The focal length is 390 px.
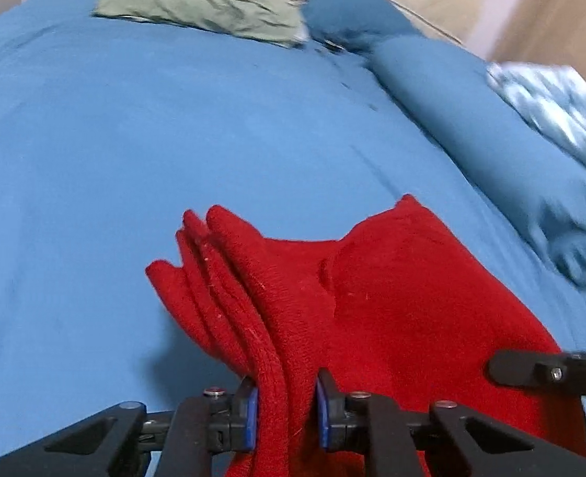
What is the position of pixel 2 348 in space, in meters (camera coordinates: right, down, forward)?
(-0.207, 0.070, 0.211)

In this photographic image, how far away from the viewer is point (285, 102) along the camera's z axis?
725 mm

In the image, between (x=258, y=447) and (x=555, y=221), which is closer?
(x=258, y=447)

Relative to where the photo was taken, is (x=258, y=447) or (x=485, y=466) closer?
(x=485, y=466)

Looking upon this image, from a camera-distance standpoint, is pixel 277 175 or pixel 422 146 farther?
pixel 422 146

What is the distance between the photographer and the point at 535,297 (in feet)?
1.69

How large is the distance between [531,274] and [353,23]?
115.7cm

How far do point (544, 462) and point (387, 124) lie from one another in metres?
0.86

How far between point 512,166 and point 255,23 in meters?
0.85

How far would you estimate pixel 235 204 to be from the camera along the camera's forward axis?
16.86 inches

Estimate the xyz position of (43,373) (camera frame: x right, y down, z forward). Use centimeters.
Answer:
(-16.8, 8.4, 21.0)

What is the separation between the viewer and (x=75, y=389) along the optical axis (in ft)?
0.69

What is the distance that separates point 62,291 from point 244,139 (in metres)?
0.36

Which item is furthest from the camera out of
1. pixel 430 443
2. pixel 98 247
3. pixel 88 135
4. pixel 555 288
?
pixel 555 288

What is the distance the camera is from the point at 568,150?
650 millimetres

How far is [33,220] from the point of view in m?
0.31

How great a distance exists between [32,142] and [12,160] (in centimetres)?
4.5

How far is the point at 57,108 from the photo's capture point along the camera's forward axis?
18.12 inches

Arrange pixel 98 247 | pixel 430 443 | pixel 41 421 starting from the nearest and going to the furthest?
pixel 430 443 < pixel 41 421 < pixel 98 247

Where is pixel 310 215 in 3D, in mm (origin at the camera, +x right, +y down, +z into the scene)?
(21, -27, 463)

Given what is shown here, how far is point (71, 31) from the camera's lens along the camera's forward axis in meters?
0.72

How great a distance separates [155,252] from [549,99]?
0.89 metres

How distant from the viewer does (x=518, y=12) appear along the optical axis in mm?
1128
